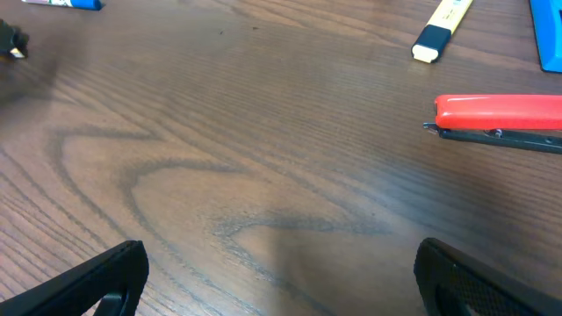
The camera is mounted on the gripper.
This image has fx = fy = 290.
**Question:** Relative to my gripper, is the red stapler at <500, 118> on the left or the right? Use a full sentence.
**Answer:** From the hand's current position, the red stapler at <500, 118> is to the right.

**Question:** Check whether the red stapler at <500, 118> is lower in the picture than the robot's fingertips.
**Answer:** No.

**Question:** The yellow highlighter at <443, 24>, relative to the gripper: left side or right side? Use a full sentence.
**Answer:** Relative to the end effector, the yellow highlighter at <443, 24> falls on the right.

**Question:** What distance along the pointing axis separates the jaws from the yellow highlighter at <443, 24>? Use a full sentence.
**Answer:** The along-axis distance from the fingertips to the yellow highlighter at <443, 24> works out to 21.7 centimeters.

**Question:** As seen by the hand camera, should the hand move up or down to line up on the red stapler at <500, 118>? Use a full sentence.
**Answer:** Going by the hand-eye camera, the hand must shift toward the red stapler at <500, 118> up.

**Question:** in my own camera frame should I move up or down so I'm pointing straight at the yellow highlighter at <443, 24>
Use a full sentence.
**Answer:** In my own camera frame, to point at the yellow highlighter at <443, 24> I have to go up.

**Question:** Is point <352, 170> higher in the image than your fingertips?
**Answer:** Yes.

